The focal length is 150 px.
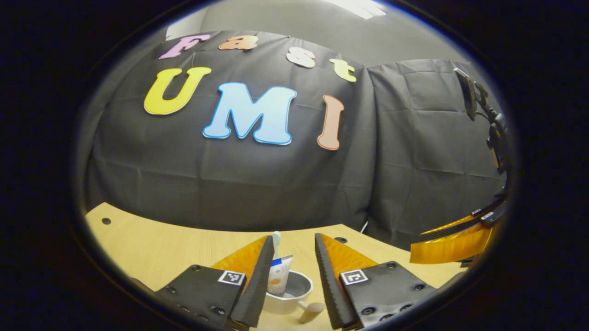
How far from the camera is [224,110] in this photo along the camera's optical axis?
572mm

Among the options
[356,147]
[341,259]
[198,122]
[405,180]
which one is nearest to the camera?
[341,259]

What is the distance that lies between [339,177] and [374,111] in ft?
2.026

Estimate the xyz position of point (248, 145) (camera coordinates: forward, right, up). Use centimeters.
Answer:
(62.9, -20.7, 13.5)

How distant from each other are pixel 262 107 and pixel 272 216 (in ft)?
1.990

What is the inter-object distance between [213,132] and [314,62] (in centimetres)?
83.1

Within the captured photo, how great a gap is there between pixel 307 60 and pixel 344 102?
0.420 m

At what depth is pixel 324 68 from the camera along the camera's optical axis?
76.6 centimetres

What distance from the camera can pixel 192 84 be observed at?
478 millimetres

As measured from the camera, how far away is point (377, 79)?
84.2 centimetres

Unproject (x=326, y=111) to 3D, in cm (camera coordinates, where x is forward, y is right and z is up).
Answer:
(76.6, 18.2, 39.4)

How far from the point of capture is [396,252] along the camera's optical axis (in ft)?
1.271

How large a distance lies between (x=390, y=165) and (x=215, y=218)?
0.997m

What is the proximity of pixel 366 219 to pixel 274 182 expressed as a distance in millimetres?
718

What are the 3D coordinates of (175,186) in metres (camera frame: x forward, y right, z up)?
(0.475, -0.510, -0.073)

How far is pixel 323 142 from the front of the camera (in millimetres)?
763

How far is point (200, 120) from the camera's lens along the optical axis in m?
0.529

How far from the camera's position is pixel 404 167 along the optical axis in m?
0.682

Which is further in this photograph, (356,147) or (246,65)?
(356,147)

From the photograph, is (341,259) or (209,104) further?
(209,104)

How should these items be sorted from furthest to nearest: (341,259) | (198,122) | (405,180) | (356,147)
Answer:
(356,147) → (405,180) → (198,122) → (341,259)

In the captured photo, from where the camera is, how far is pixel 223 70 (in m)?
0.541

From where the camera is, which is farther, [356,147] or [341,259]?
[356,147]
